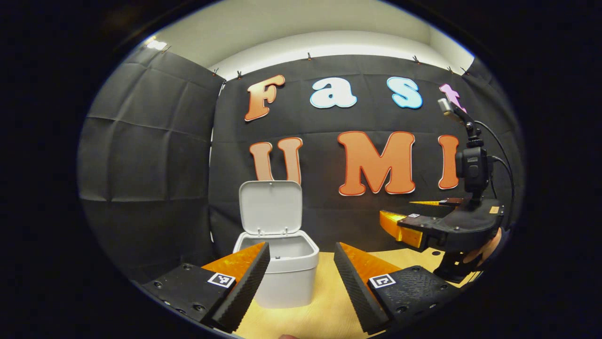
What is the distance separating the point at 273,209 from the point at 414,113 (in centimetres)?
82.2

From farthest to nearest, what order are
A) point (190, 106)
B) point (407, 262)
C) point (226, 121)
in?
point (226, 121) > point (190, 106) > point (407, 262)

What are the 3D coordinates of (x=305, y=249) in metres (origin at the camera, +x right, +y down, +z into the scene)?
(0.015, 0.296, 0.440)

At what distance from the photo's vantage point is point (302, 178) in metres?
0.755

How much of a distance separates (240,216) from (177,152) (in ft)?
1.922

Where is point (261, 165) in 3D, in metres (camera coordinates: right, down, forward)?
(-0.222, -0.039, 0.831)

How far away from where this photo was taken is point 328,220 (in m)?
0.728

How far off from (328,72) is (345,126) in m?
0.444

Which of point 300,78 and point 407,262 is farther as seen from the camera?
point 300,78

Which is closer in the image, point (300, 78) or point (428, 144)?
point (428, 144)

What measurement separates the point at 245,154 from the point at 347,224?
742mm

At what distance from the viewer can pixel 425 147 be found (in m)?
0.538

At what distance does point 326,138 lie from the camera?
0.702 meters

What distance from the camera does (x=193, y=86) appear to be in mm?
649

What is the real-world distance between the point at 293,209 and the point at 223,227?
66.0 cm

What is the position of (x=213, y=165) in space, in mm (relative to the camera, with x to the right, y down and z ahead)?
(-576, -41, 876)

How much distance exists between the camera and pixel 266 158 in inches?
32.17

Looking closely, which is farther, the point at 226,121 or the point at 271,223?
the point at 226,121

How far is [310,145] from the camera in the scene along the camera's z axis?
731 millimetres

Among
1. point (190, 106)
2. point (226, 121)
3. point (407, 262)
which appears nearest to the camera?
point (407, 262)

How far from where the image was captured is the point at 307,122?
0.752 metres

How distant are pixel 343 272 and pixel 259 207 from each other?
42.0 centimetres

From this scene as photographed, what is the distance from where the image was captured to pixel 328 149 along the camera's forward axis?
70.3 centimetres
